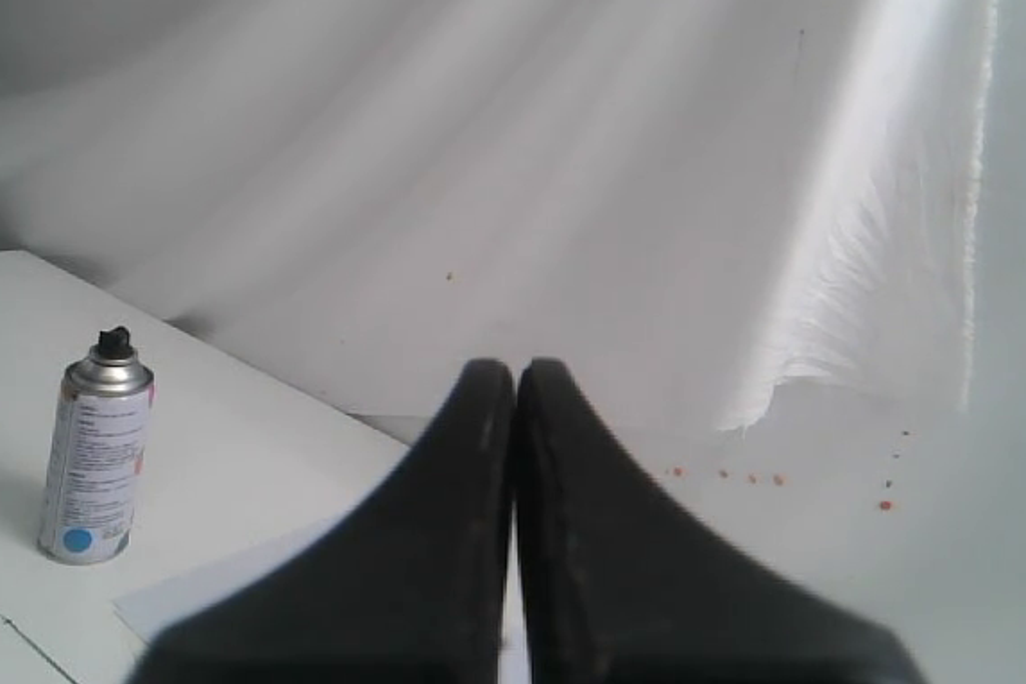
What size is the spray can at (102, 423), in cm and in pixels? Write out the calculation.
Actual span ≈ 17.1 cm
Endpoints: (78, 564), (119, 326)
Apparent span = √((119 − 78)² + (564 − 326)²) = 242 px
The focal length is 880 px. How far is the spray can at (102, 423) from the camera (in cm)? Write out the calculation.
Depth = focal length × actual span ÷ apparent span = 880 × 17.1 ÷ 242 = 62.2 cm
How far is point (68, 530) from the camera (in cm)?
60.8
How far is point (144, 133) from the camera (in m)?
1.027
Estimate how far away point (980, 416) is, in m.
0.630
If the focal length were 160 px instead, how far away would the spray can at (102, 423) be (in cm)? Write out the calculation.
Depth = focal length × actual span ÷ apparent span = 160 × 17.1 ÷ 242 = 11.3 cm
